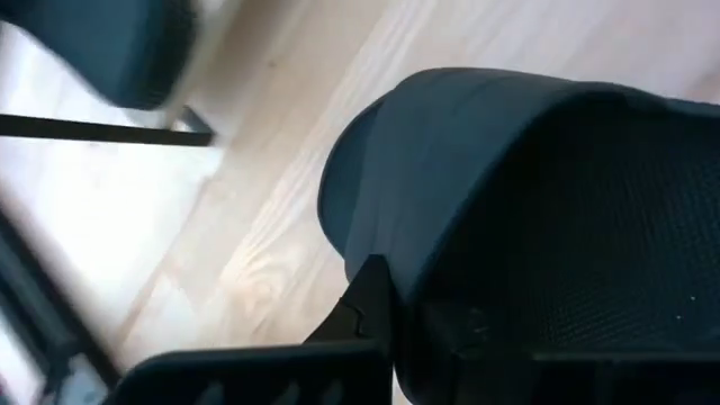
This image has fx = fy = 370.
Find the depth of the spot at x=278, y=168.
It's 9.2 in away.

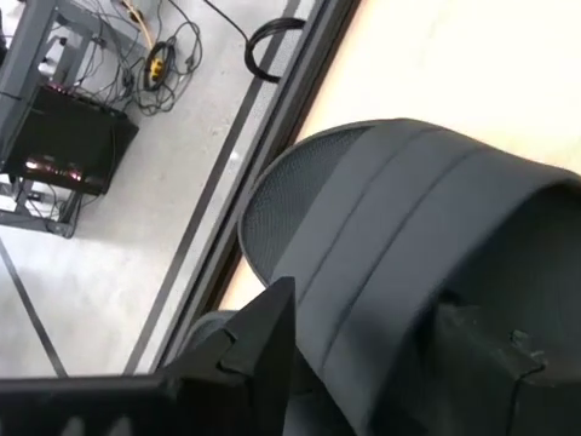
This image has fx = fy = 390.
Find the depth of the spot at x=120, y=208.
It's 88.1 in away.

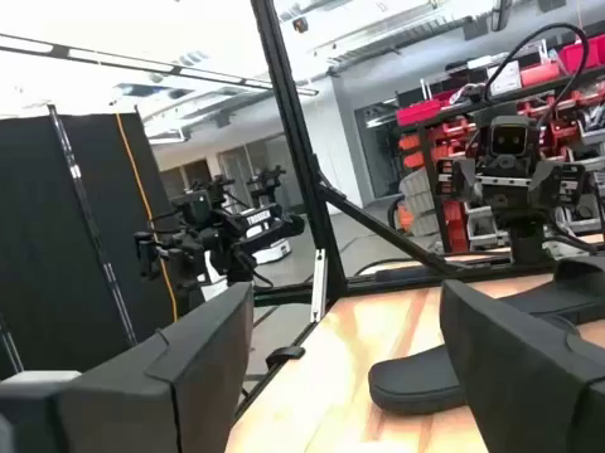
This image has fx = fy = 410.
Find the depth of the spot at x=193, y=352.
It's 2.6 in away.

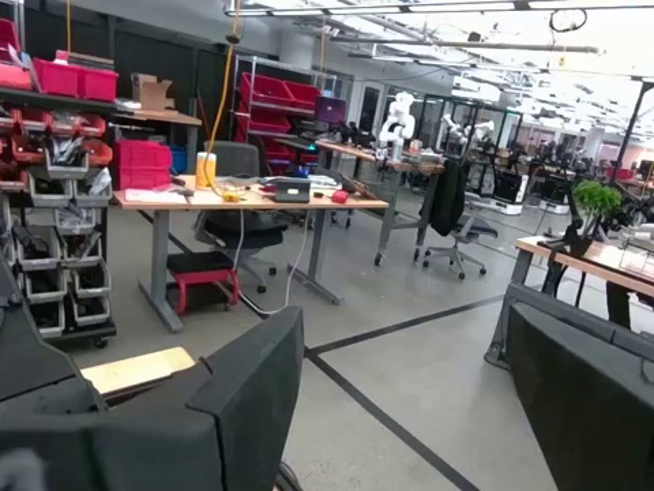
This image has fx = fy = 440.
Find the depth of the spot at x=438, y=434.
It's 85.6 in away.

